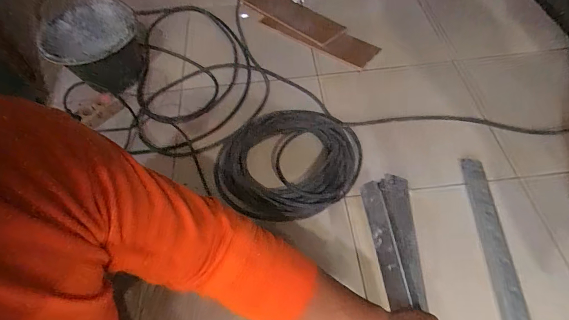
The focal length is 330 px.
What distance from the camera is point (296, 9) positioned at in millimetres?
1012

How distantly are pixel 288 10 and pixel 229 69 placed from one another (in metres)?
0.281

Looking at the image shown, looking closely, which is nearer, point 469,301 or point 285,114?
point 469,301

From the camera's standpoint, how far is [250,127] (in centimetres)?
84.4

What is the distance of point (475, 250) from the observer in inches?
24.92

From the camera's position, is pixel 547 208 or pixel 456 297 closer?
pixel 456 297

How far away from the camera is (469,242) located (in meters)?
0.644

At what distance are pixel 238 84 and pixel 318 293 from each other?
26.94 inches

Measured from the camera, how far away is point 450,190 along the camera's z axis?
28.31 inches

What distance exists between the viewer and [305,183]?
734 millimetres

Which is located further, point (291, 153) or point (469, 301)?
point (291, 153)

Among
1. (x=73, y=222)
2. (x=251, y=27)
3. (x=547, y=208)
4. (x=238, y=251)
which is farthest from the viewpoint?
(x=251, y=27)

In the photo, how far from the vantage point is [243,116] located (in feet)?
2.878

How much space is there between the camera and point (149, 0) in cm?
123.0

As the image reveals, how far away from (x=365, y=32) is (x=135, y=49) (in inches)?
34.23

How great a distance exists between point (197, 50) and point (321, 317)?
90.5 centimetres

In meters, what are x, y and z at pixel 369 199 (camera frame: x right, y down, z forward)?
(0.131, 0.061, 0.505)

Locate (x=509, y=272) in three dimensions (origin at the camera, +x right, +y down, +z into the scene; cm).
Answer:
(41.6, 20.8, 60.8)

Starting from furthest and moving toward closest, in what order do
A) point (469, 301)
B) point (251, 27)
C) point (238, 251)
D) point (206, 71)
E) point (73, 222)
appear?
point (251, 27) > point (206, 71) > point (469, 301) > point (238, 251) > point (73, 222)

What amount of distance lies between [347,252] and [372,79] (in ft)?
1.674

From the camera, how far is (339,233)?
696 millimetres

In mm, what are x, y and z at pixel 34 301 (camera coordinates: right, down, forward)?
(-161, 91, 212)

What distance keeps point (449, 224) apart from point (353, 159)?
23.6cm
